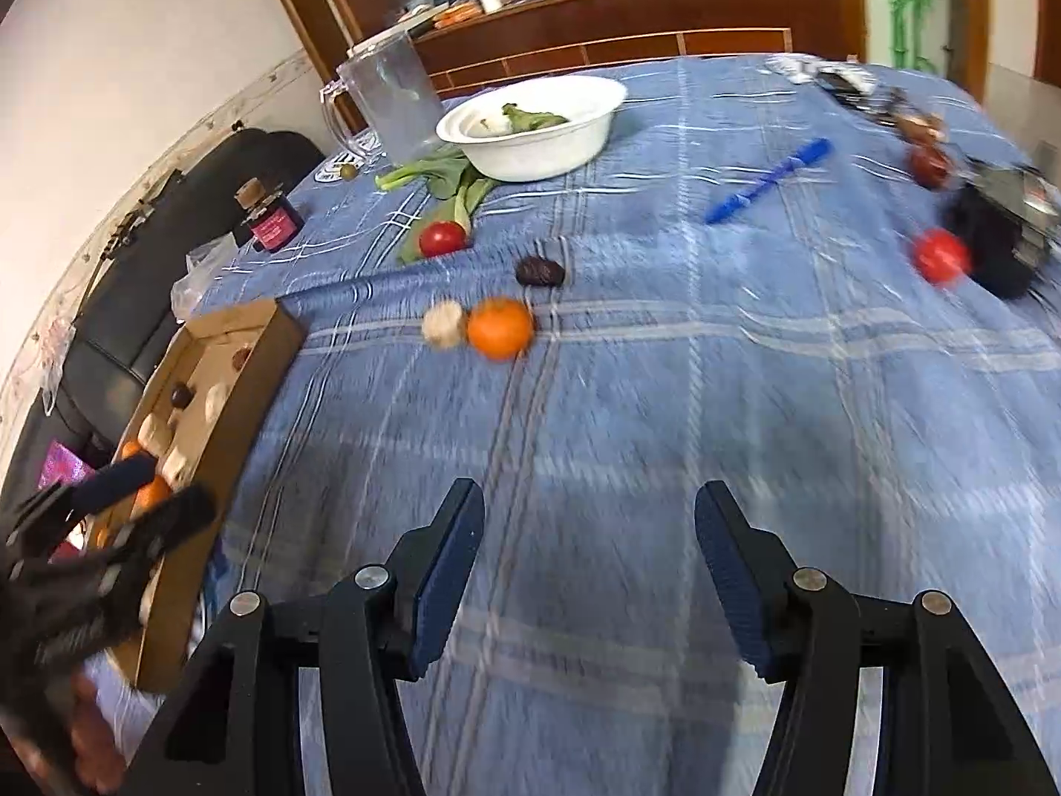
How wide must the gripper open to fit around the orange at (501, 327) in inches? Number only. 1.3
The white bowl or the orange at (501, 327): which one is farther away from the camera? white bowl
